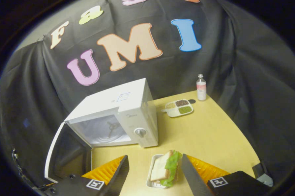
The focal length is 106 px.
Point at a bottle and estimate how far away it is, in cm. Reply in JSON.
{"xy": [201, 88], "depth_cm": 58.1}
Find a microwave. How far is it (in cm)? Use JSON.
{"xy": [120, 114], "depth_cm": 34.3}
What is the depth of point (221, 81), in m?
0.704
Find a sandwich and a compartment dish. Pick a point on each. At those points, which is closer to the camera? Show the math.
Sandwich: at (165, 165), depth ~ 25.7 cm
Compartment dish: at (178, 107), depth ~ 64.4 cm
Depths: 25.7 < 64.4
Closer to the camera: sandwich
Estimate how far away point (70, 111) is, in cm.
84.3
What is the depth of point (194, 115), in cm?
55.6
